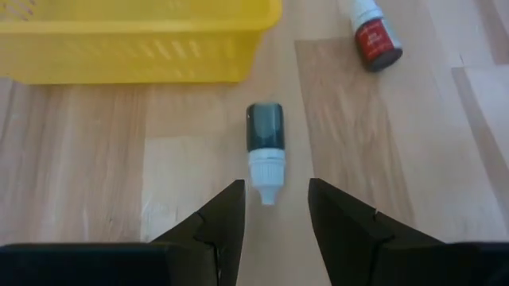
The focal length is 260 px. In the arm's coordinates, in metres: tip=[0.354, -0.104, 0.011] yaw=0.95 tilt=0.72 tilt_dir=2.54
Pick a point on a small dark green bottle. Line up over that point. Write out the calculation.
Small dark green bottle: at (265, 135)
Where the gripper would land: (278, 195)
Offset right in the picture ≈ -0.006 m
Offset up in the picture ≈ 0.026 m
Picture right, in the arm's axes = (cos(yaw), sin(yaw)) = (cos(0.95), sin(0.95)) = (0.582, 0.813)
Picture up, in the arm's axes = (-sin(yaw), cos(yaw)) = (-0.813, 0.582)
Move = offset right × picture right + offset up × picture up = -0.006 × (0.582, 0.813) + 0.026 × (-0.813, 0.582) = (-0.025, 0.010) m
Target = tip + move = (0.354, -0.104) + (-0.025, 0.010) = (0.329, -0.094) m
Distance to move = √((-0.025)² + 0.010²) = 0.027 m
Lined up before the move (within 0.02 m)? 0.027 ≥ 0.02, so no
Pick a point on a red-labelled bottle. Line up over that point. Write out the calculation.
Red-labelled bottle: at (374, 36)
Where the gripper would land: (278, 195)
Offset right in the picture ≈ 0.054 m
Offset up in the picture ≈ 0.084 m
Picture right, in the arm's axes = (cos(yaw), sin(yaw)) = (cos(0.95), sin(0.95)) = (0.582, 0.813)
Picture up, in the arm's axes = (-sin(yaw), cos(yaw)) = (-0.813, 0.582)
Move = offset right × picture right + offset up × picture up = 0.054 × (0.582, 0.813) + 0.084 × (-0.813, 0.582) = (-0.037, 0.093) m
Target = tip + move = (0.354, -0.104) + (-0.037, 0.093) = (0.317, -0.011) m
Distance to move = √((-0.037)² + 0.093²) = 0.100 m
Lined up before the move (within 0.02 m)? 0.100 ≥ 0.02, so no
